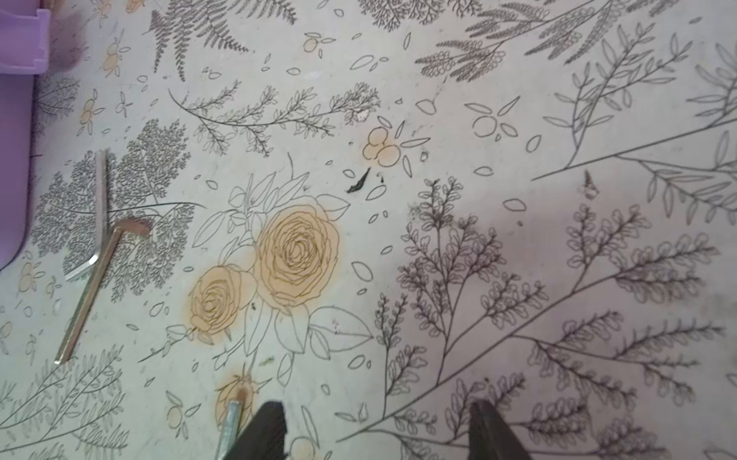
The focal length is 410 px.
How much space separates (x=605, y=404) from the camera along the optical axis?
110 mm

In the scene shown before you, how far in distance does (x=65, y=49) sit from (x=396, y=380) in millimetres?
321

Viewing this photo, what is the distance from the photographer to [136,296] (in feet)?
0.637

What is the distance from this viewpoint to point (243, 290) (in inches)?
6.66

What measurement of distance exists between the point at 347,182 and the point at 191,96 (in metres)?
0.114

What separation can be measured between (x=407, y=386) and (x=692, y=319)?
0.263 ft

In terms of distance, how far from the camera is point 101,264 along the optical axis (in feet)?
0.670

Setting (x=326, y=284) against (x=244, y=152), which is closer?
(x=326, y=284)

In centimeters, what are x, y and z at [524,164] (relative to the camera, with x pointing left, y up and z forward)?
(-5.2, 2.1, 13.3)

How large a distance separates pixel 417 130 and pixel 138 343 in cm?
15.0

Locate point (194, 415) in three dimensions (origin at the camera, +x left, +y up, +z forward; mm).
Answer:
(67, -66, 165)

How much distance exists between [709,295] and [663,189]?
0.094 ft

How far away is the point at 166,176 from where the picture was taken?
0.206 meters

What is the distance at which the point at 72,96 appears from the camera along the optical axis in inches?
10.48

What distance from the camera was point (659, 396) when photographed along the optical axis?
0.106 m

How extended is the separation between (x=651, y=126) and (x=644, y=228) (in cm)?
3.0

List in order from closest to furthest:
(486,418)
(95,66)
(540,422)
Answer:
(486,418) → (540,422) → (95,66)

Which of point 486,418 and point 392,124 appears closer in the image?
point 486,418

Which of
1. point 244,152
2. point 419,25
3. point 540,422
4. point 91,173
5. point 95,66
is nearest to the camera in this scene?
point 540,422

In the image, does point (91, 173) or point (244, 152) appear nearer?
point (244, 152)

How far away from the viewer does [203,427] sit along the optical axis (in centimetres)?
16.2

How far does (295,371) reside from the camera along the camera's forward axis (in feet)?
0.495

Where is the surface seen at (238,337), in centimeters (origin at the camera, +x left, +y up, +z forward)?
(5.1, -3.9, 16.4)
